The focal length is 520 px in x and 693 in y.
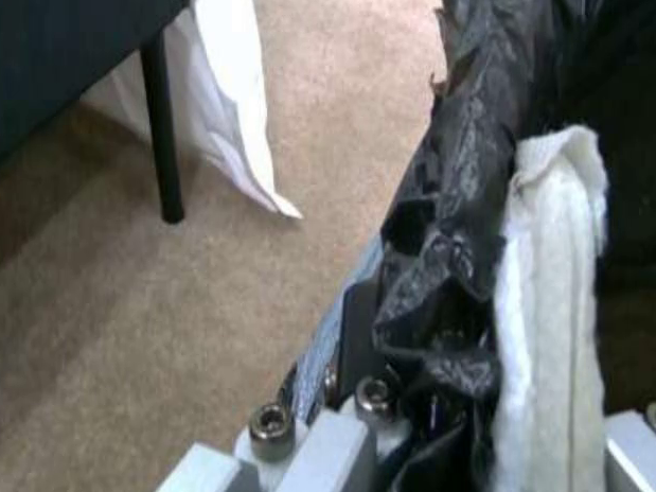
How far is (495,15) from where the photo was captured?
0.107m

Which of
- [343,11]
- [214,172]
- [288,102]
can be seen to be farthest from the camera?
[343,11]

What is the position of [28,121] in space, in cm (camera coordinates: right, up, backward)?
(-21.1, 6.6, -39.7)

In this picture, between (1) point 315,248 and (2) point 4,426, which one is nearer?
(2) point 4,426

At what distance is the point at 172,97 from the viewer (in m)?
0.639

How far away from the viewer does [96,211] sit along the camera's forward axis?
0.641m

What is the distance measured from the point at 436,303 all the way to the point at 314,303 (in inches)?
19.22

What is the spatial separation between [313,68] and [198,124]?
0.292 meters

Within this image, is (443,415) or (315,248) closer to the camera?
(443,415)

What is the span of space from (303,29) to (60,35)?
0.598 metres

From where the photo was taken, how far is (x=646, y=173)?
175mm

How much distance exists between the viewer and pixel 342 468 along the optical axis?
0.268 feet

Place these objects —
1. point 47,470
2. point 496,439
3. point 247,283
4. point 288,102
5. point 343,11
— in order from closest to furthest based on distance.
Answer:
point 496,439 → point 47,470 → point 247,283 → point 288,102 → point 343,11

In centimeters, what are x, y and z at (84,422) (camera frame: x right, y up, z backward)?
(-21.3, -11.7, -47.9)

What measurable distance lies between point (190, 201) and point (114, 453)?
0.263 m

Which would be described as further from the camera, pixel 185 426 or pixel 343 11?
pixel 343 11

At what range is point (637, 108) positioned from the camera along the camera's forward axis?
0.522 feet

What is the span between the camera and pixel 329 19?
98.4 cm

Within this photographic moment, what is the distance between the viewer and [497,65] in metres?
0.103

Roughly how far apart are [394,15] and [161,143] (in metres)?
0.595

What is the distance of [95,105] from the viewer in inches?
28.58

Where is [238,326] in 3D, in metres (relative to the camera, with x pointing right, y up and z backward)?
(-0.091, -0.063, -0.553)

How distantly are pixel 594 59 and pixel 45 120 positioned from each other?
0.393m
